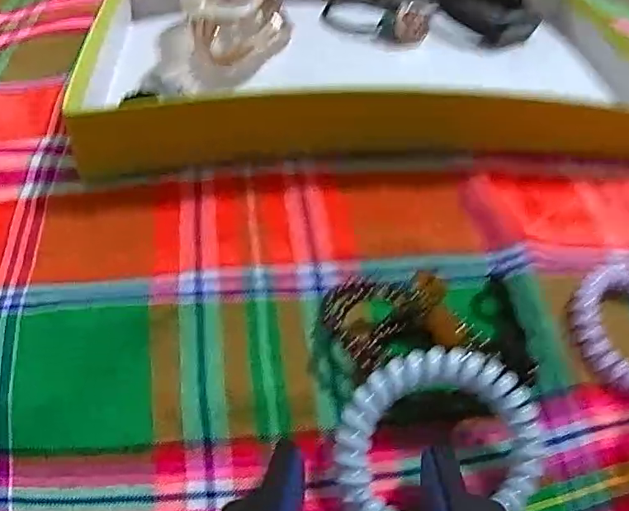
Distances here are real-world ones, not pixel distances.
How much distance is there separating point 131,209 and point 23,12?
9.05 inches

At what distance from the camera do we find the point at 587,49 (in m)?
0.269

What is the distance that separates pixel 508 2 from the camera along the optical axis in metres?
0.276

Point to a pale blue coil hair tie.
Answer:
(433, 432)

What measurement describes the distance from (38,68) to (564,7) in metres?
0.320

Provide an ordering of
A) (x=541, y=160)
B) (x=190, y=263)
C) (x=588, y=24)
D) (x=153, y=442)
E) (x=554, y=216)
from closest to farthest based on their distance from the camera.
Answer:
(x=153, y=442) < (x=190, y=263) < (x=554, y=216) < (x=541, y=160) < (x=588, y=24)

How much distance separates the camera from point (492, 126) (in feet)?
0.610

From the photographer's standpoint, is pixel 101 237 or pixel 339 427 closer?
pixel 339 427

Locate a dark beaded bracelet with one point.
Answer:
(384, 312)

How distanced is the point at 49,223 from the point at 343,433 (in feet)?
0.410

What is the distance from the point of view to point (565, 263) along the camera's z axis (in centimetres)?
16.6

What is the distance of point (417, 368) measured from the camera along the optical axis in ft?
0.406

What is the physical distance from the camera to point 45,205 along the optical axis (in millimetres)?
169

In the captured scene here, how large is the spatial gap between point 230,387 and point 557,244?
0.125 metres

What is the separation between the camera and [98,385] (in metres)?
0.131

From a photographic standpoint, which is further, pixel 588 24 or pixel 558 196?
pixel 588 24

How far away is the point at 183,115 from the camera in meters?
0.163

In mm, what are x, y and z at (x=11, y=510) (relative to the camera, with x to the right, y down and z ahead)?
(-85, 65, 108)

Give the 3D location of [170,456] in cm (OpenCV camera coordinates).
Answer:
(-3.9, 5.1, 12.2)

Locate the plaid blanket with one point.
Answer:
(54,370)
